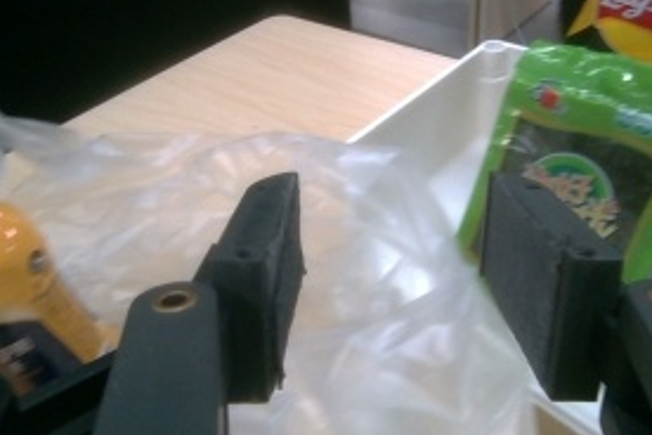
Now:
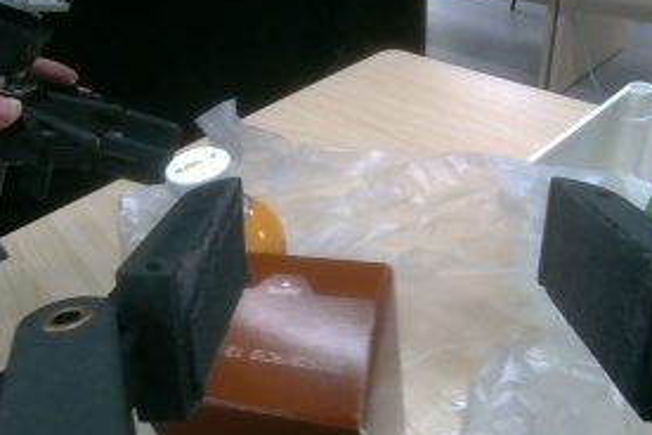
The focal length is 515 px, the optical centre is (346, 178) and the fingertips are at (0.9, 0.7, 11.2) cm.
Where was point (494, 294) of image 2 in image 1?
[321, 281]
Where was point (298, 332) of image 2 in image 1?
out of view
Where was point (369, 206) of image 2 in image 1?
[183, 197]
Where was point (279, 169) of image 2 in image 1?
[71, 165]
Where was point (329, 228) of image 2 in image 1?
[136, 225]
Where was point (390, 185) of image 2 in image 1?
[200, 173]
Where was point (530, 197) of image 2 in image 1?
[344, 177]
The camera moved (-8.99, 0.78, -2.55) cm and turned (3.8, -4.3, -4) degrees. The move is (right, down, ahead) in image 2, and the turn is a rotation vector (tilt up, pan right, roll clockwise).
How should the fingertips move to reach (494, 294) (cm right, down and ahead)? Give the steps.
Match in image 1: (321, 281)
Lens distortion: small
With the camera's turn undone = (321, 281) rotated by (-3.8, 4.3, 4) degrees = (351, 316)
Parallax in x = 351 - 494 = -143 px
Pixels from centre = 351 - 346 = 5 px
Depth = (focal length · move right - pixels from centre · move ahead) / parallax = (515 · (-8.99) - 5 · (-2.55)) / (-143) = (-4629.85 - (-12.75)) / (-143) = -4617.1 / (-143) = 32.3 cm
Right of the camera = (x - centre x) · depth / focal length = (494 - 346) · 32.3 / 515 = 9.3 cm
Down from the camera = (y - centre y) · depth / focal length = (294 - 178) · 32.3 / 515 = 7.3 cm
Offset = (right, down, depth) - fingertips = (9.3, 7.3, 32.3) - (0.9, 0.7, 11.2) = (8.4, 6.6, 21.1) cm
Would the fingertips close on that exact spot? no
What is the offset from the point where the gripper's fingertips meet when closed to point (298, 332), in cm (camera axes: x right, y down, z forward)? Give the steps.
Match in image 1: out of view, so can't triangulate
Estimated depth ≈ 12.2 cm
Right of the camera = (x - centre x) · depth / focal length = (298 - 346) · 12.2 / 515 = -1.1 cm
Down from the camera = (y - centre y) · depth / focal length = (332 - 178) · 12.2 / 515 = 3.6 cm
Offset = (right, down, depth) - fingertips = (-1.1, 3.6, 12.2) - (0.9, 0.7, 11.2) = (-2.0, 2.9, 1.0) cm
Would the fingertips close on that exact spot? no
